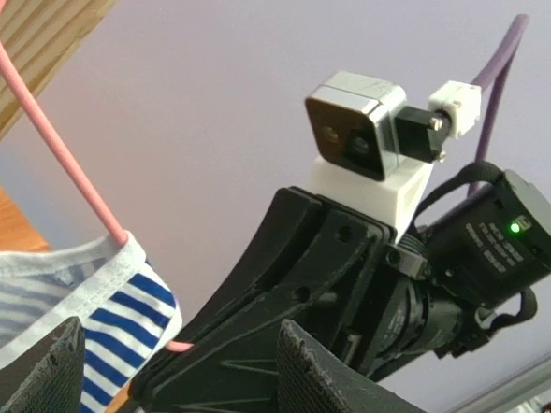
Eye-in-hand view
the spot at pixel (x=189, y=137) depth estimate: 34 inches
farther target (the spot at pixel (x=199, y=334), the spot at pixel (x=325, y=365)): the spot at pixel (x=199, y=334)
depth reading for the spot at pixel (x=526, y=138): 31 inches
the spot at pixel (x=208, y=163) range from camera: 34 inches
the spot at pixel (x=402, y=1) z-depth: 31 inches
measured depth of the spot at pixel (x=137, y=215): 36 inches
